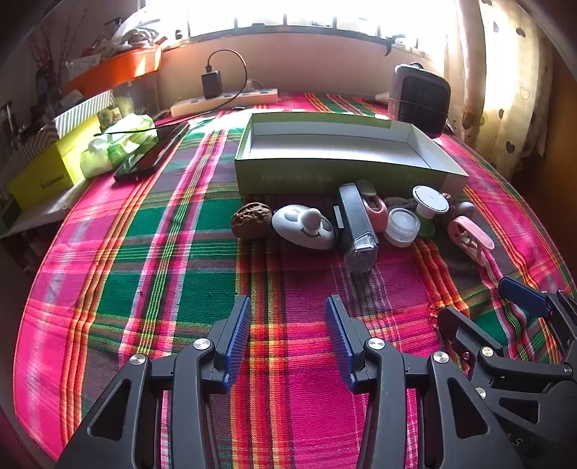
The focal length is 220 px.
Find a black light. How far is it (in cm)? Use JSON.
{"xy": [355, 227], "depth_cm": 13.4}
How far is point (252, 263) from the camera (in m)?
0.15
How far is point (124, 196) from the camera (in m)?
0.21
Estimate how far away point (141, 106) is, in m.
0.41
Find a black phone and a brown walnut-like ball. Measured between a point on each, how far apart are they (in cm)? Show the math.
Black phone: pixel (152, 155), depth ≈ 27.0 cm
Brown walnut-like ball: pixel (251, 220), depth ≈ 14.3 cm
Gap across the image ≈ 21.8 cm
Depth gap = 27.0 − 14.3 = 12.7 cm
Total distance = √(gap across the image² + depth gap²) = √(21.8² + 12.7²) = 25.2 cm
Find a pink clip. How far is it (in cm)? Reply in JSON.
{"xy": [469, 235], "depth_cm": 14.0}
